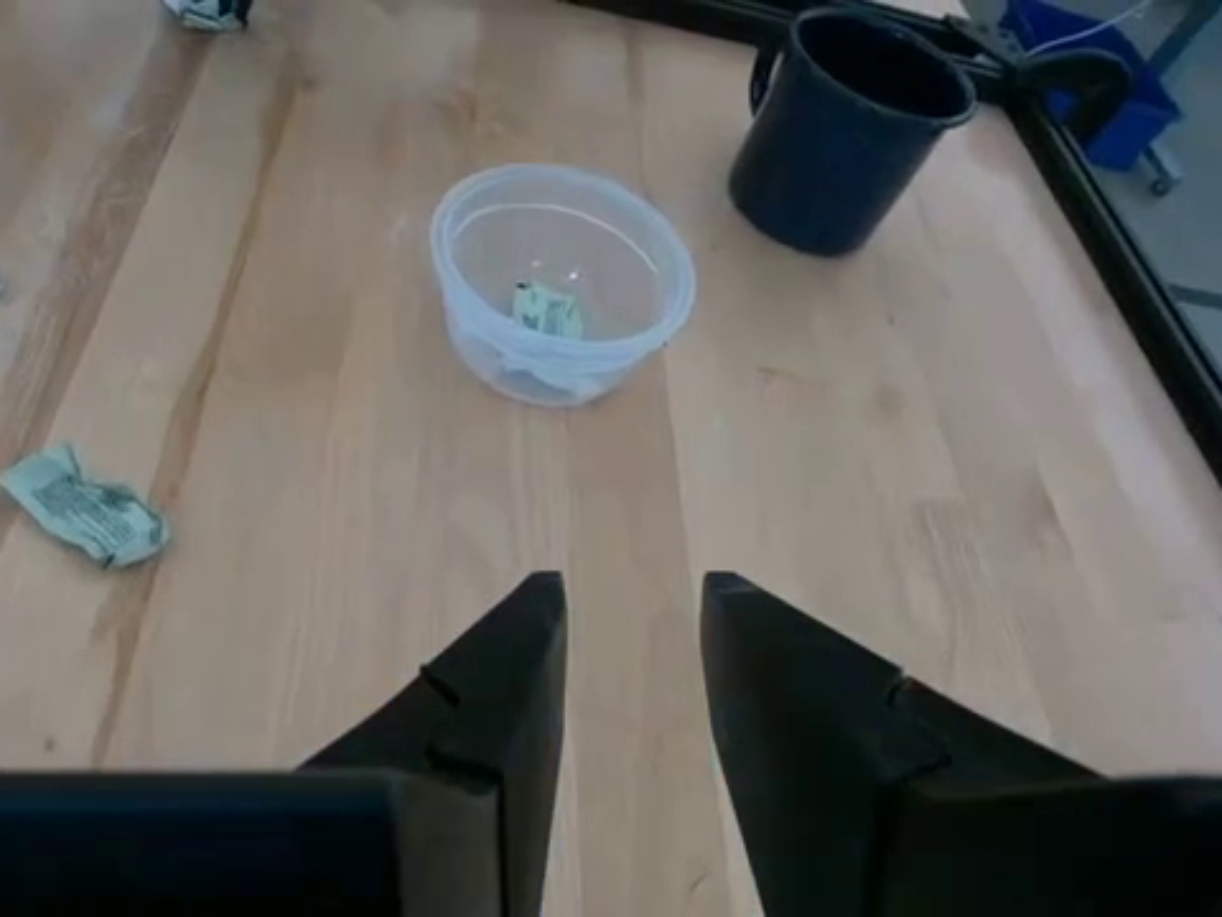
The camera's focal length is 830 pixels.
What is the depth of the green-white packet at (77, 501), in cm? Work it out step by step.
Actual span ~ 5.4 cm
Opposite edges: (20, 462), (152, 553)
Span in pixels = sqrt((152 - 20)**2 + (553 - 462)**2) = 160 px
Distance from the camera = focal length * actual span / span in pixels = 830 * 5.4 / 160 = 28.0 cm
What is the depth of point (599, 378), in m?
0.315
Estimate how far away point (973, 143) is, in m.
0.571
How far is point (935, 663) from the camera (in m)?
0.317
